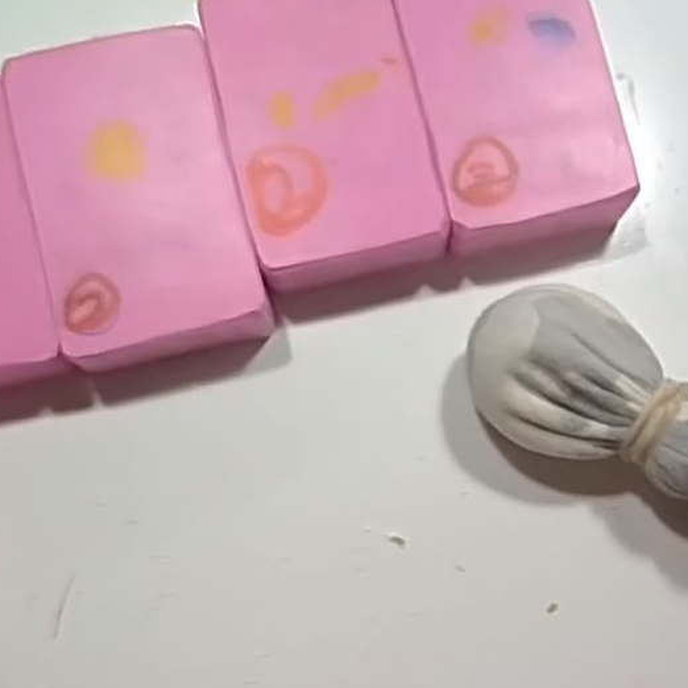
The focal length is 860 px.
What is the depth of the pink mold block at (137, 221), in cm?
19.7
